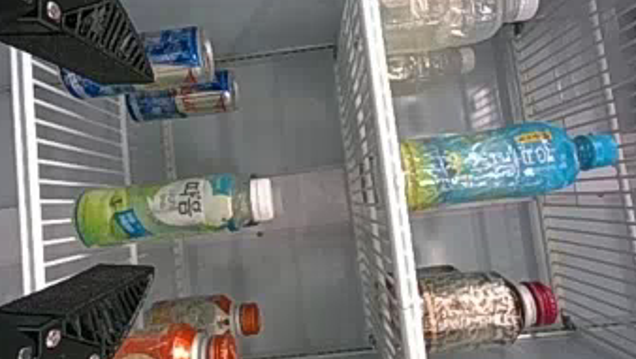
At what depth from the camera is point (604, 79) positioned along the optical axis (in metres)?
0.477

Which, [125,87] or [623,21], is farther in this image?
[623,21]

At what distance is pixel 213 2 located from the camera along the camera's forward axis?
0.456m

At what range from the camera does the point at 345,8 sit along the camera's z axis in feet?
1.515

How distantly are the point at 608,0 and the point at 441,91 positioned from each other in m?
0.247

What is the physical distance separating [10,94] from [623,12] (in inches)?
33.61

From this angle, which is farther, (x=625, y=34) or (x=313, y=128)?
(x=313, y=128)

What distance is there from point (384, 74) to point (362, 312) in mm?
456

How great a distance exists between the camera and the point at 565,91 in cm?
55.6

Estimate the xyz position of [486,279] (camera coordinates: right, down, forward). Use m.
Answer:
(0.145, 0.086, 0.364)

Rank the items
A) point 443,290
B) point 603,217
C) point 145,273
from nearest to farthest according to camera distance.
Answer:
point 145,273 < point 443,290 < point 603,217

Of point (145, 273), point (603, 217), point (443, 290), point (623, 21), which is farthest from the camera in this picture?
point (603, 217)

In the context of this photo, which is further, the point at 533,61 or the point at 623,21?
the point at 533,61

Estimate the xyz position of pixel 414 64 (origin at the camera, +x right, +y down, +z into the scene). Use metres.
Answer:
(0.111, -0.133, 0.475)

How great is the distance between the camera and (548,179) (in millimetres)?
355

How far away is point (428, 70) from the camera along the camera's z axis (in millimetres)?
487

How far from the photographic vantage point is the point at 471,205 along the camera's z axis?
65.6 cm

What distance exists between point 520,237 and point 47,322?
0.676m

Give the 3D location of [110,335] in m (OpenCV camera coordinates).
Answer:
(-0.073, 0.055, 0.140)

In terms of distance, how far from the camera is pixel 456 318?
0.350 metres

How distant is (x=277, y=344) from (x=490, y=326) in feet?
1.312

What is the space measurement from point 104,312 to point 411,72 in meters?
0.419

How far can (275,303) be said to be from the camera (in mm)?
659
